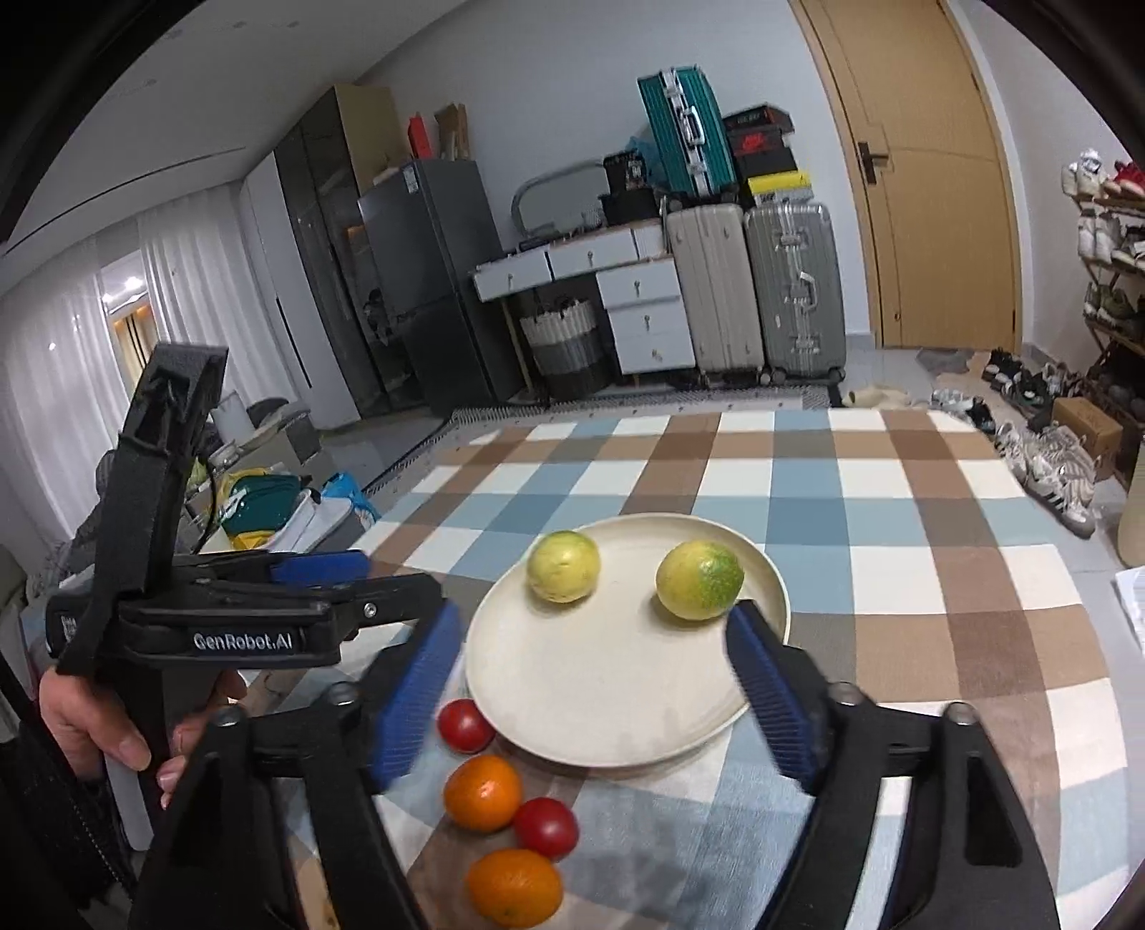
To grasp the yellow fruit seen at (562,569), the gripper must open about 4.9 cm.
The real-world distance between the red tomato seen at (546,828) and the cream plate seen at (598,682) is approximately 10.1 cm.
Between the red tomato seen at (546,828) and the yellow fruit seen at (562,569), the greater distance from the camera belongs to the yellow fruit.
